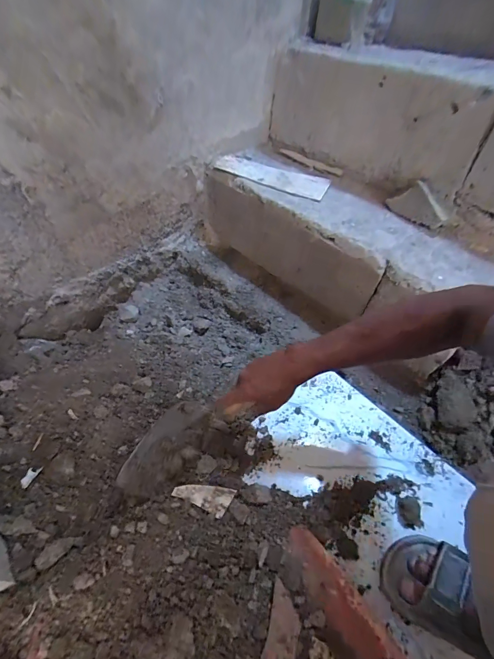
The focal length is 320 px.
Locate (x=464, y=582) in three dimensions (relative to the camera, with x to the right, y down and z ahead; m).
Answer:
(0.290, 0.338, 0.422)

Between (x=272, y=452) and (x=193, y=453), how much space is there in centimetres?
14.8

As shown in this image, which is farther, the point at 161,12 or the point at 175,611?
the point at 161,12

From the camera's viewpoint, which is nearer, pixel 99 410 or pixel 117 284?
pixel 99 410

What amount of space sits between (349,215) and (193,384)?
0.546 meters

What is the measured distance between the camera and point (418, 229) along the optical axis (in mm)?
752

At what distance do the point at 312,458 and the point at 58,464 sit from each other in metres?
0.468

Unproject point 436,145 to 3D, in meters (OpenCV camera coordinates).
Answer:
(0.462, -0.449, 0.772)

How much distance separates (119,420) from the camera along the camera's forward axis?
0.665m

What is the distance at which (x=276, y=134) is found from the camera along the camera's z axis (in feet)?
3.302

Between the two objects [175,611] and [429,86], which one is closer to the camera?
[175,611]

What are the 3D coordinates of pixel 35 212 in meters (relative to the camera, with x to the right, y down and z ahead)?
(-0.453, -0.251, 0.678)

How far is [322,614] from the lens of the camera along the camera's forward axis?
1.360 ft

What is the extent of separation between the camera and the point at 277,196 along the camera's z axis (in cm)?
82.3

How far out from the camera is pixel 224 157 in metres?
0.931

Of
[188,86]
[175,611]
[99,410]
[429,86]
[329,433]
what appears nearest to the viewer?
[175,611]

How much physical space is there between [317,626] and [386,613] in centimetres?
10.7

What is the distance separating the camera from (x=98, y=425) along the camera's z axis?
0.650 metres

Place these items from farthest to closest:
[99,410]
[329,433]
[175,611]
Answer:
[99,410] > [329,433] > [175,611]

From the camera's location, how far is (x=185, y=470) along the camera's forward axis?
506 mm

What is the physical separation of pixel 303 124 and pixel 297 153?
100mm

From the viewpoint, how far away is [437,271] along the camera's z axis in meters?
0.657

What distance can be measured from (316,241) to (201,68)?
0.530 m
